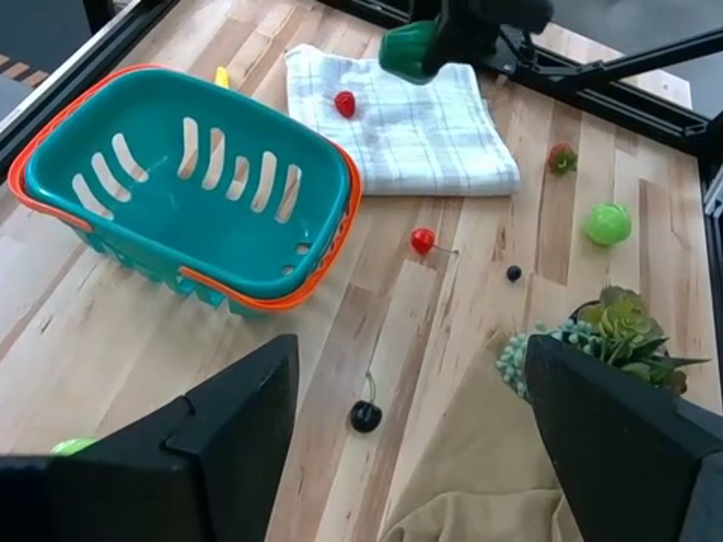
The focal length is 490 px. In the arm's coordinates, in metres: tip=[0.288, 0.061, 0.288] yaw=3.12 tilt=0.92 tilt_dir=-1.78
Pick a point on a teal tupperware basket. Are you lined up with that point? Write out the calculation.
Teal tupperware basket: at (196, 185)
Spot straight below the gripper: (301, 507)
Offset right in the image ≈ -0.124 m
Offset up in the image ≈ 0.278 m
Image right, in the arm's axes = (cos(yaw), sin(yaw)) = (cos(3.12), sin(3.12)) = (-1.000, 0.022)
Image up, in the arm's axes = (-sin(yaw), cos(yaw)) = (-0.022, -1.000)
Move = offset right · image right + offset up · image up = -0.124 · (-1.000, 0.022) + 0.278 · (-0.022, -1.000) = (0.118, -0.281) m
New position = tip + move = (0.288, 0.061) + (0.118, -0.281) = (0.406, -0.220) m
Length of the move = √(0.118² + (-0.281)²) = 0.305 m
Lined up (within 0.02 m)? 0.305 ≥ 0.02, so no
